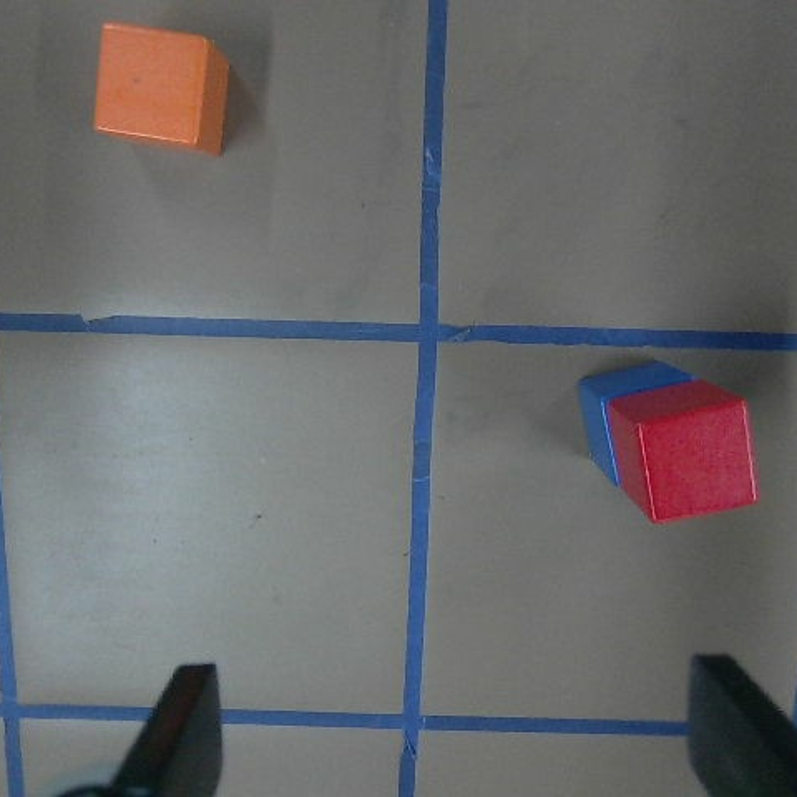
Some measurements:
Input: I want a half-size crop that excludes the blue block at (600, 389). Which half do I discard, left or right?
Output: right
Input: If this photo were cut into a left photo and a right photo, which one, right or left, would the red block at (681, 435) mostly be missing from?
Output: left
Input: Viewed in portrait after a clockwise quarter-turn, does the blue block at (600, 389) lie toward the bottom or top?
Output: bottom
